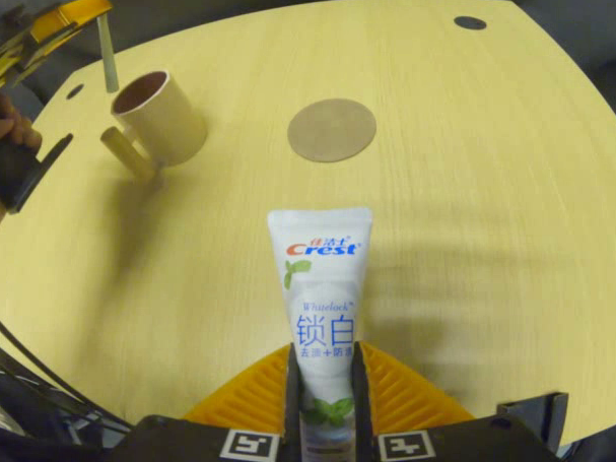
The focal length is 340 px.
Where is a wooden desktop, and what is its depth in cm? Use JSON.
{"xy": [493, 214], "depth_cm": 26.2}
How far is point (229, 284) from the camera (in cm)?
27.6
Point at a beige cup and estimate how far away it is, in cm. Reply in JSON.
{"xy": [156, 119], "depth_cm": 30.0}
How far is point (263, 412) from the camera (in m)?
0.092
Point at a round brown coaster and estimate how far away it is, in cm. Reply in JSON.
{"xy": [332, 129], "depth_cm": 33.6}
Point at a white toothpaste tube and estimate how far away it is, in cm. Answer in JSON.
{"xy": [321, 291], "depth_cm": 13.5}
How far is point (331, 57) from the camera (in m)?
0.404
